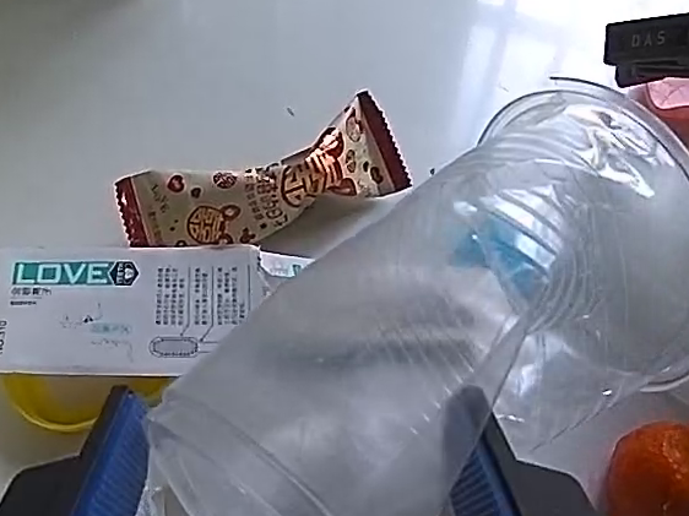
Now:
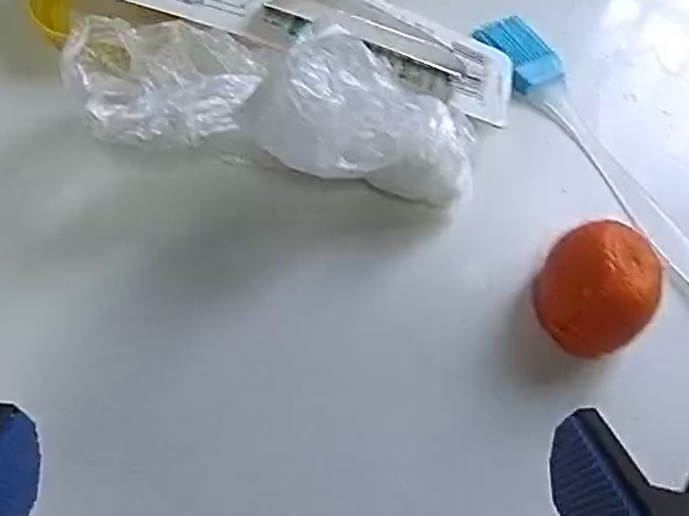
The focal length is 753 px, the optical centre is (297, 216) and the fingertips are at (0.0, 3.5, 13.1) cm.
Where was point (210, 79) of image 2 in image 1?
[246, 451]
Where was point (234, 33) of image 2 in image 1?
[245, 377]
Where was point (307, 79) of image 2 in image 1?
[358, 432]
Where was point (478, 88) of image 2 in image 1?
[488, 330]
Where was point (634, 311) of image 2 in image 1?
out of view
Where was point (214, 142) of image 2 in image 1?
out of view
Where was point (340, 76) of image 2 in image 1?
[386, 415]
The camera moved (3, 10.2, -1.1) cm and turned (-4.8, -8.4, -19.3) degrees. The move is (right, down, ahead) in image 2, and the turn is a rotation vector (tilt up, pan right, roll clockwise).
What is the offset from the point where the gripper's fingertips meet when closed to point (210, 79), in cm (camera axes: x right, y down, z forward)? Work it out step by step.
In image 1: (246, 451)
Lens distortion: small
Without the rotation = (246, 451) rotated by (4.8, 8.4, 19.3) degrees = (292, 372)
Parallax in y = 372 − 79 = 293 px
Pixels from centre = 372 − 216 = 156 px
Depth = (focal length × move down − pixels from centre × move ahead) / parallax = (753 × 10.2 − 156 × (-1.1)) / 293 = (7680.6 − (-171.6)) / 293 = 7852.2 / 293 = 26.8 cm
Right of the camera = (x − centre x) × depth / focal length = (210 − 297) × 26.8 / 753 = -3.1 cm
Down from the camera = (y − centre y) × depth / focal length = (79 − 216) × 26.8 / 753 = -4.9 cm
From the fingertips = (right, down, depth) − fingertips = (-3.1, -4.9, 26.8) − (0.0, 3.5, 13.1) = (-3.1, -8.4, 13.7) cm
Between the fingers? no
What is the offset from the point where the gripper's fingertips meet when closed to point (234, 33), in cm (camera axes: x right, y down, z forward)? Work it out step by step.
In image 1: (245, 377)
Lens distortion: small
Without the rotation = (245, 377) rotated by (4.8, 8.4, 19.3) degrees = (314, 305)
Parallax in y = 305 − 33 = 272 px
Pixels from centre = 305 − 216 = 89 px
Depth = (focal length × move down − pixels from centre × move ahead) / parallax = (753 × 10.2 − 89 × (-1.1)) / 272 = (7680.6 − (-97.9)) / 272 = 7778.5 / 272 = 28.6 cm
Right of the camera = (x − centre x) × depth / focal length = (234 − 297) × 28.6 / 753 = -2.4 cm
Down from the camera = (y − centre y) × depth / focal length = (33 − 216) × 28.6 / 753 = -7.0 cm
From the fingertips = (right, down, depth) − fingertips = (-2.4, -7.0, 28.6) − (0.0, 3.5, 13.1) = (-2.4, -10.5, 15.5) cm
Between the fingers? no
